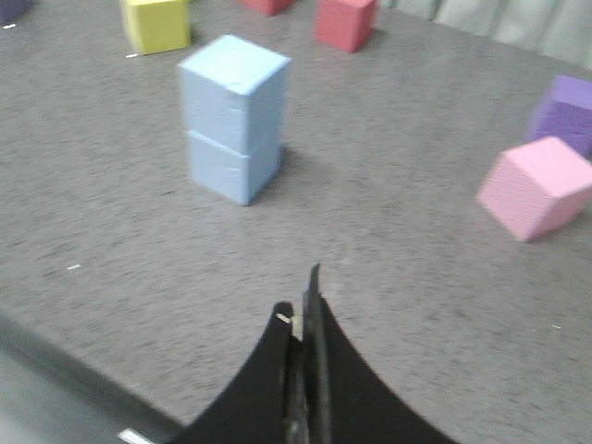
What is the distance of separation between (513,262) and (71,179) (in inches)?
15.61

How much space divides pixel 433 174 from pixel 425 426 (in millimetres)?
421

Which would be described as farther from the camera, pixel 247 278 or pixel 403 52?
pixel 403 52

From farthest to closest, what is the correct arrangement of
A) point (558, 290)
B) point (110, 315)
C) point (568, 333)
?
point (558, 290), point (568, 333), point (110, 315)

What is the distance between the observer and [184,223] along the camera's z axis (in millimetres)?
392

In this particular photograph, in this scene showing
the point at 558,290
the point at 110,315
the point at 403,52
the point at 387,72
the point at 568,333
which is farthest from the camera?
the point at 403,52

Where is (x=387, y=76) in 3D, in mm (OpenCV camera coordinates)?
(118, -170, 576)

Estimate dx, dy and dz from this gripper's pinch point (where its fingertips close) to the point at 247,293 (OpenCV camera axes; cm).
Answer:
(-3.8, 3.2, 23.5)

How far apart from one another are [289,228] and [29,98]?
318 mm

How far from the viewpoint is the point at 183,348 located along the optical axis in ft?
1.043

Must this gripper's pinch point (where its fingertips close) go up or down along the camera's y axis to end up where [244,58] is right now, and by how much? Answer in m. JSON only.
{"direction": "up", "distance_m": 0.150}

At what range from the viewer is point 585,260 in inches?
15.86

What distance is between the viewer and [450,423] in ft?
0.984

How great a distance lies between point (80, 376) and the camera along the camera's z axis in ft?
1.091

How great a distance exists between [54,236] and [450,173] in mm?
370

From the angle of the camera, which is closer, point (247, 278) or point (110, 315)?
point (110, 315)

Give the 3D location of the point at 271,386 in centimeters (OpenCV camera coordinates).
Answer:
(-0.4, 2.9, 7.7)

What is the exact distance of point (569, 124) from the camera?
1.557ft

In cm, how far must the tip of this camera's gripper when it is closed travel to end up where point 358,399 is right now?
4.5

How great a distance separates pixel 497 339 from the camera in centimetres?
34.4

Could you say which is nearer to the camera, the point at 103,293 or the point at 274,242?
the point at 103,293

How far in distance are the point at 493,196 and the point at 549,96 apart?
0.512 feet

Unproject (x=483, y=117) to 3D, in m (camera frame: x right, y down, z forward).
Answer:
(0.221, -0.109, 0.534)

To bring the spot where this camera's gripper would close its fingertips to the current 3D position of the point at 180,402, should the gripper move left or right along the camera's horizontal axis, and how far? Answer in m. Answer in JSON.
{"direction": "left", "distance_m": 0.075}

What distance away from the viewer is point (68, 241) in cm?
36.9

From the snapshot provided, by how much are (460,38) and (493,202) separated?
33.8 centimetres

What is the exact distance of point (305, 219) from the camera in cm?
40.7
